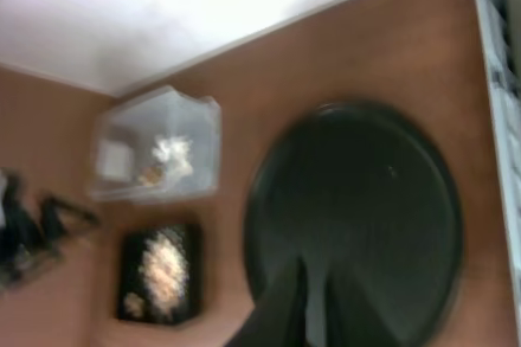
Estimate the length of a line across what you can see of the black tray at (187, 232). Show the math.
Real size: about 18.7 cm
Edge pixels: (157, 323), (163, 226)
Apparent size = sqrt((163 - 157)^2 + (323 - 226)^2) = 97 px
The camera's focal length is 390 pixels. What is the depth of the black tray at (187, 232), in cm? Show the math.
Depth = focal length * real size / apparent size = 390 * 18.7 / 97 = 75.2 cm
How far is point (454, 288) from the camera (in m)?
0.423
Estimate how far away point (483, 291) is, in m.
0.408
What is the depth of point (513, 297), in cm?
38.9
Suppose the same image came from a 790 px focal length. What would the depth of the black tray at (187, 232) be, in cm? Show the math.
Depth = focal length * real size / apparent size = 790 * 18.7 / 97 = 152.3 cm
